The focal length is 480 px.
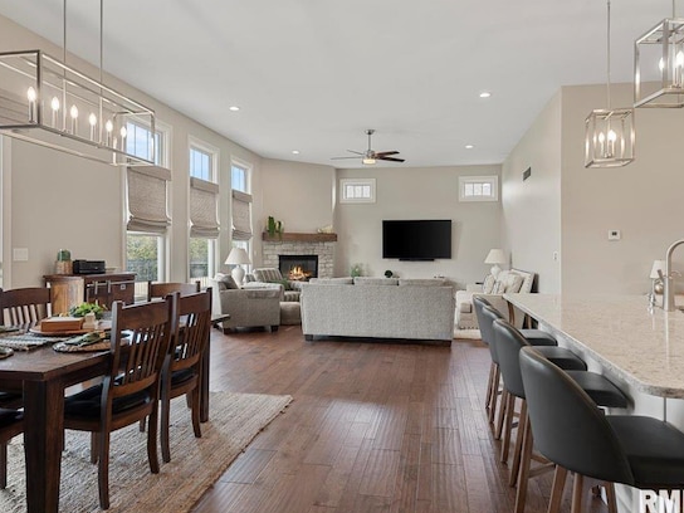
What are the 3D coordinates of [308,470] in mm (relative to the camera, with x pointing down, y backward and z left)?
(1175, -2641, 182)

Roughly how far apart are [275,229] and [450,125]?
4.52 m

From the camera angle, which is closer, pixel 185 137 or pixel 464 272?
pixel 185 137

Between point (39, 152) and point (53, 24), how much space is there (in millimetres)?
1187

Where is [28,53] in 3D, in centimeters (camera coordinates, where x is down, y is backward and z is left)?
(-101, -240, 157)

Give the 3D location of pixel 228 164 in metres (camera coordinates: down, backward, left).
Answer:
(-1.70, -8.84, 2.09)

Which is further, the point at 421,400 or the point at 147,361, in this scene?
the point at 421,400

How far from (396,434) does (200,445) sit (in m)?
1.24

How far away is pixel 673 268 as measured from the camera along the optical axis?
5.50m

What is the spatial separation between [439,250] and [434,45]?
6.89m

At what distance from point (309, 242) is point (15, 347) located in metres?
8.73

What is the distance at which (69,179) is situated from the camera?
5063mm

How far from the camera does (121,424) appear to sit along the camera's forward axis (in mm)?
2250

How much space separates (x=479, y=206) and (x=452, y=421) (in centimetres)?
841

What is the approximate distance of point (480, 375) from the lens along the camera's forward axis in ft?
15.2

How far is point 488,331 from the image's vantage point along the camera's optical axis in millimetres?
2833

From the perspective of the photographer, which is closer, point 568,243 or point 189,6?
point 189,6

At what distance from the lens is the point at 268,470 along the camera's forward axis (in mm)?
2644

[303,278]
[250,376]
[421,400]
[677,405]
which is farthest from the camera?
[303,278]

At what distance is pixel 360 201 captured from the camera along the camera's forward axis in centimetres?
1157

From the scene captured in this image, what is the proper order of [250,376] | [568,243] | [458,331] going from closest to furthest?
[250,376]
[568,243]
[458,331]

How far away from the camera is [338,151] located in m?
9.66

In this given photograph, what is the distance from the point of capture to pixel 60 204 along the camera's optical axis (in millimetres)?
4942
